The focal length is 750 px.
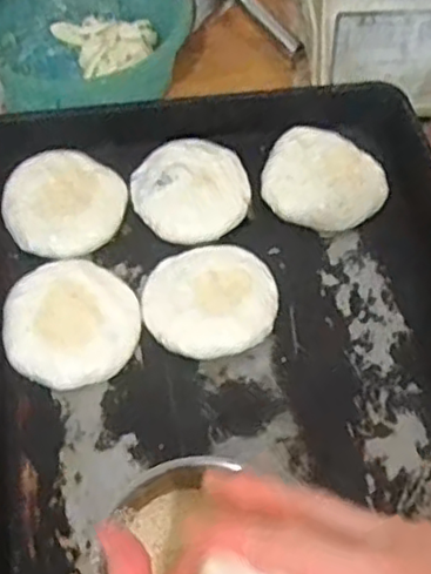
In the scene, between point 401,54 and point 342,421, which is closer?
point 342,421

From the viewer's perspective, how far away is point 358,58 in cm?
73.8

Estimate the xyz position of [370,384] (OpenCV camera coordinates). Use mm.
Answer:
(126, 80, 607)

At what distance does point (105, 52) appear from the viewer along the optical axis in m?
0.807

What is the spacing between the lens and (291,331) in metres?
0.635

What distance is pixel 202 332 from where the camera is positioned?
609 mm

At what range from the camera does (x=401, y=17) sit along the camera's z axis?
0.736 m

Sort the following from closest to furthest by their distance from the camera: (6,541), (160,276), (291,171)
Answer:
(6,541) → (160,276) → (291,171)

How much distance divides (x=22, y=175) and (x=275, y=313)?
10.45 inches

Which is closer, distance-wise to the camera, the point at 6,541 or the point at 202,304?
the point at 6,541

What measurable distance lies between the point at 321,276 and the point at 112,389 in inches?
8.30

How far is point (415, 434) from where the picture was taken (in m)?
0.581

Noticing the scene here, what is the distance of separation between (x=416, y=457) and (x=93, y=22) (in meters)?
0.581

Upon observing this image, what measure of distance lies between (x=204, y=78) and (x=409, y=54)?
0.214m

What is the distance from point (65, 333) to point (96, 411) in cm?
6.8

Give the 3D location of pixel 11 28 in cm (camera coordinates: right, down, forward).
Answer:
(-21.6, -27.0, 81.9)

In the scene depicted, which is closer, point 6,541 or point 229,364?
point 6,541

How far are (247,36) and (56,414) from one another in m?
0.487

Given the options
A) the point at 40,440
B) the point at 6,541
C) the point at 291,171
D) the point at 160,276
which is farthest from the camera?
the point at 291,171

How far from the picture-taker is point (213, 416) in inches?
23.00

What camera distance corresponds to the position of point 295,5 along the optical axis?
2.896 ft

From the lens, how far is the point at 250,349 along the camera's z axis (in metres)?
0.620

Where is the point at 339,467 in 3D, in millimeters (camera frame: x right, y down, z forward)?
(95, 138, 564)
